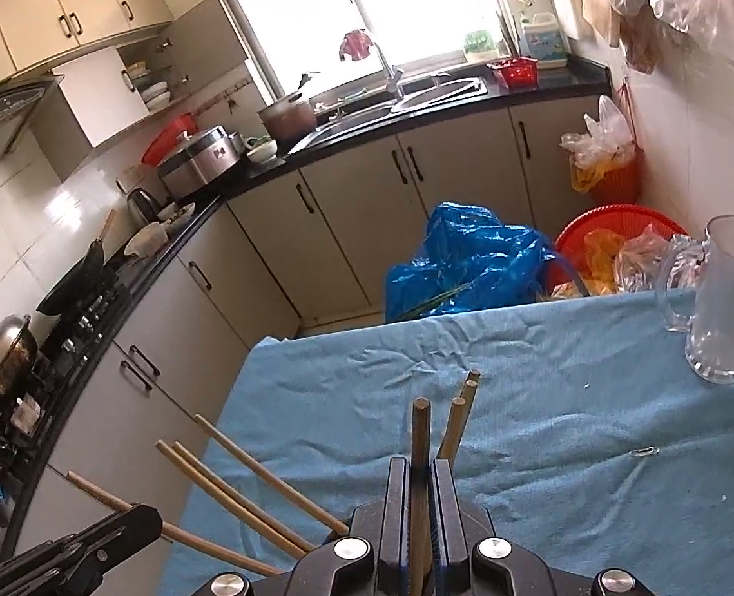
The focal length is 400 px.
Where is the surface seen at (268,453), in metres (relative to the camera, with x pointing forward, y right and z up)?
(0.436, -0.122, -0.181)

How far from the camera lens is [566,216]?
1258mm

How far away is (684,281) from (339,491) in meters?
0.67

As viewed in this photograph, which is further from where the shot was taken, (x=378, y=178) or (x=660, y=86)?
(x=378, y=178)

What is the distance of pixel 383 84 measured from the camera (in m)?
1.68

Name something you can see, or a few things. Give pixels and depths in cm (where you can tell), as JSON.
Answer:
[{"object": "empty glass mug", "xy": [731, 303]}, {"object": "blue bag", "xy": [472, 263], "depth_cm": 69.8}, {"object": "red basket", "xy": [613, 224], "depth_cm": 70.8}]

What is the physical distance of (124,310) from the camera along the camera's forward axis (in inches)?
39.58

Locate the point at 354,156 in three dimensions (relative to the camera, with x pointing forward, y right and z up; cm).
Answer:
(130.1, -5.0, 48.9)

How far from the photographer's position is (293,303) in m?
1.82

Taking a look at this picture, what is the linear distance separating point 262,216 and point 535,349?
133.2 centimetres

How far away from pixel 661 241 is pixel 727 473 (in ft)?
1.86

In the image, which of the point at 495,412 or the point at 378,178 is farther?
the point at 378,178

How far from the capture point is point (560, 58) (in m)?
1.22

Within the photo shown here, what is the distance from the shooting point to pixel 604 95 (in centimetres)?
95.3

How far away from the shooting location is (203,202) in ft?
4.77

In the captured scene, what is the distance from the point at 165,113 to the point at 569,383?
219.1 centimetres

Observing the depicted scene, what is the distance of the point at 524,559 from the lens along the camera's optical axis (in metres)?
0.06

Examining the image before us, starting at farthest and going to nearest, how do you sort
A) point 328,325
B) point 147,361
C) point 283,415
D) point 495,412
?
1. point 328,325
2. point 147,361
3. point 283,415
4. point 495,412
